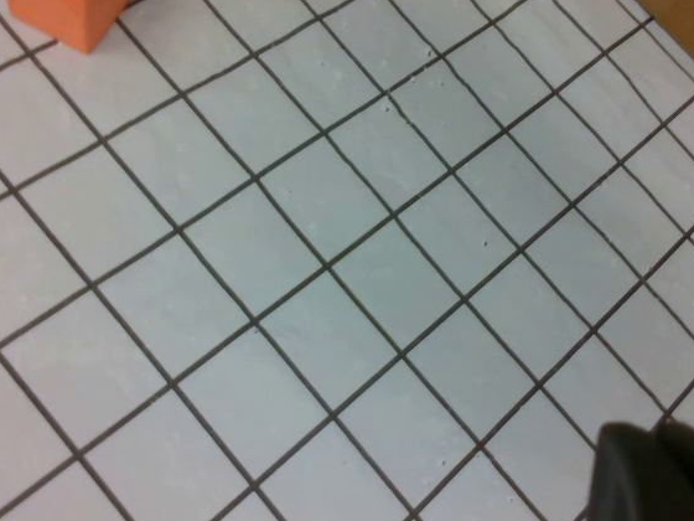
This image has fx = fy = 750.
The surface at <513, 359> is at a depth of 0.317 m.
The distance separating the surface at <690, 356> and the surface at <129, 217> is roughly 0.252 m.
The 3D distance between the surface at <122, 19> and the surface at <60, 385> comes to 0.158 m.
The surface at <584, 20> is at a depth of 0.400 m.
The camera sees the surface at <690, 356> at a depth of 0.342 m.
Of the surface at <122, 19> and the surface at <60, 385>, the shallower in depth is the surface at <60, 385>.
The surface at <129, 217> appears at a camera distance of 0.294 m.
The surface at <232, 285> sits 0.295 m from the camera.
